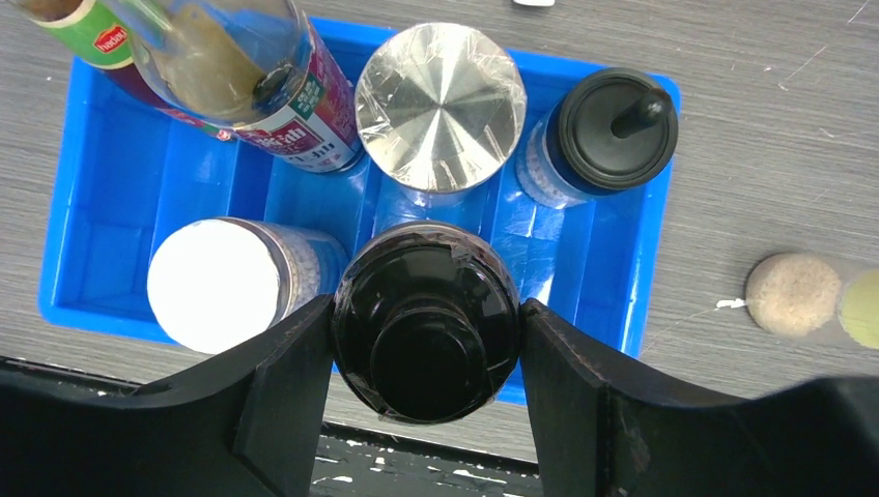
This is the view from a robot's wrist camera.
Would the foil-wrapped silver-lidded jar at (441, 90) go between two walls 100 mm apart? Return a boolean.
True
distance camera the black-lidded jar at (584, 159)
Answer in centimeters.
22.5 cm
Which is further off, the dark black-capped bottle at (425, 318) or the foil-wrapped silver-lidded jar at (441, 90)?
The foil-wrapped silver-lidded jar
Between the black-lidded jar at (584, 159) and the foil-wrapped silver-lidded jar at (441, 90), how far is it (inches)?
3.5 in
